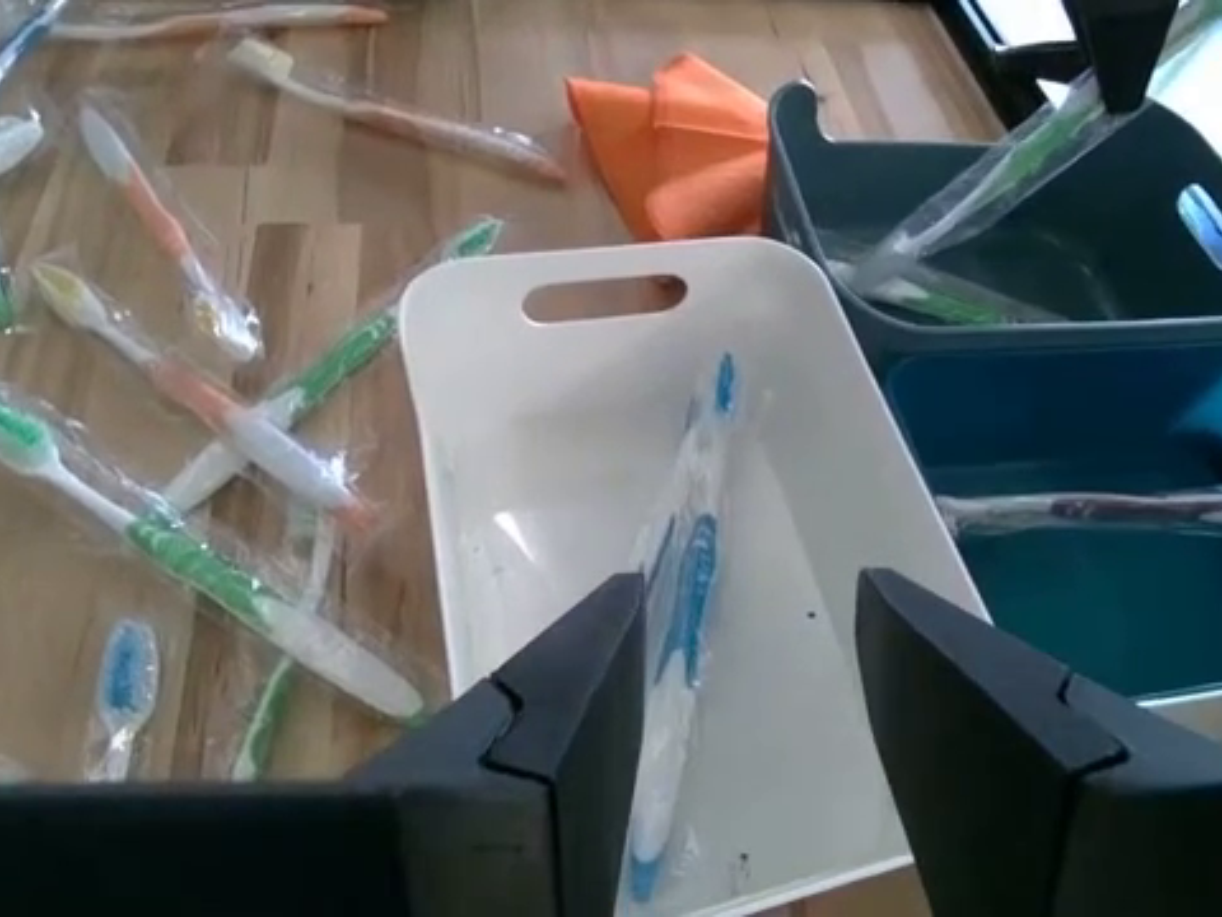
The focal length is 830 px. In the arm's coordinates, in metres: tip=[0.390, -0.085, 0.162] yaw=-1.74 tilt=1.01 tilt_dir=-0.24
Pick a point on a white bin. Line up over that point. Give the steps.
White bin: at (467, 357)
Going straight down, the gripper lands at: (658, 856)
Offset right in the picture ≈ -0.072 m
Offset up in the picture ≈ 0.144 m
Picture right, in the arm's axes = (cos(yaw), sin(yaw)) = (cos(-1.74), sin(-1.74)) = (-0.168, -0.986)
Picture up, in the arm's axes = (-sin(yaw), cos(yaw)) = (0.986, -0.168)
Move = offset right * picture right + offset up * picture up = -0.072 * (-0.168, -0.986) + 0.144 * (0.986, -0.168) = (0.154, 0.047) m
Target = tip + move = (0.390, -0.085) + (0.154, 0.047) = (0.544, -0.038) m
Length of the move = sqrt(0.154^2 + 0.047^2) = 0.161 m
Lined up before the move (within 0.02 m)? 0.161 >= 0.02, so no
